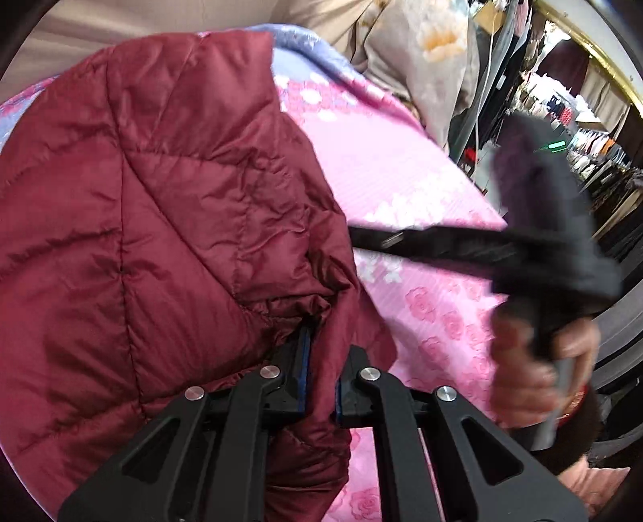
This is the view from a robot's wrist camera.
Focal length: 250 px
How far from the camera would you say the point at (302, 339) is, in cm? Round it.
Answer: I'd estimate 10 centimetres.
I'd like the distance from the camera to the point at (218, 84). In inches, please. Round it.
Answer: The camera is 4 inches from the point at (218, 84).
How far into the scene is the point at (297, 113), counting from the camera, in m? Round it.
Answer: Somewhere near 0.33 metres.
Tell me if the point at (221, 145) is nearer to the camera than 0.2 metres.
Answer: Yes.
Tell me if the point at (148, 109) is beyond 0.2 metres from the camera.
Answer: No.
